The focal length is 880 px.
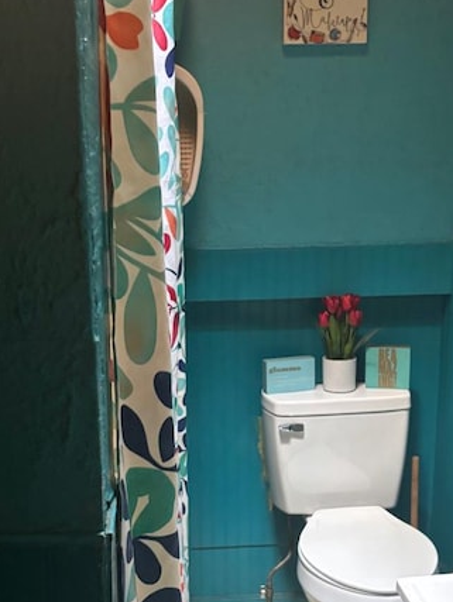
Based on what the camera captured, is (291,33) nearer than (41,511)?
No

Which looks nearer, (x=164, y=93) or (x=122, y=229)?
(x=122, y=229)

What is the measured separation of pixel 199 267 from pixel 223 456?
59 cm

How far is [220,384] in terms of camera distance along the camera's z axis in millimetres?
2638

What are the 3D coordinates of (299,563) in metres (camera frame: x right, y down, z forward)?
(0.20, 0.70, 2.30)

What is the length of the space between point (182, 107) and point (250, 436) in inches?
38.8

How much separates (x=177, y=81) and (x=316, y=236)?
1.93 ft

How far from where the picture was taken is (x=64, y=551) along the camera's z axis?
0.86 metres

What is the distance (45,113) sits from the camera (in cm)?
80

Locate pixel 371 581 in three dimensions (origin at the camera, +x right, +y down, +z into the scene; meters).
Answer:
(0.36, 0.70, 2.15)

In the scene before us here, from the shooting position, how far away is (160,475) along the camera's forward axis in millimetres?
1023

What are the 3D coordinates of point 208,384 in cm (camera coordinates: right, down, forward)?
(-6, 25, 263)

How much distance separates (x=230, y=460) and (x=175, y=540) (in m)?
1.63

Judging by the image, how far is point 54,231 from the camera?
0.82m

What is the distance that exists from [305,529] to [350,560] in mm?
186

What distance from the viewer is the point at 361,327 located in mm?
2665

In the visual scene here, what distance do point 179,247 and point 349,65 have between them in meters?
1.10

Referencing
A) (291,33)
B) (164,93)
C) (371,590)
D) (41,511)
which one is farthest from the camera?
(291,33)

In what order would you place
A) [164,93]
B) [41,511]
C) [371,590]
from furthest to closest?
[371,590] > [164,93] > [41,511]

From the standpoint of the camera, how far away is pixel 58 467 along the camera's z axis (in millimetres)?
855

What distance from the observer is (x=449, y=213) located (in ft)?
8.50

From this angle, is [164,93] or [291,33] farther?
[291,33]

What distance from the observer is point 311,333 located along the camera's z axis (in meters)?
2.65
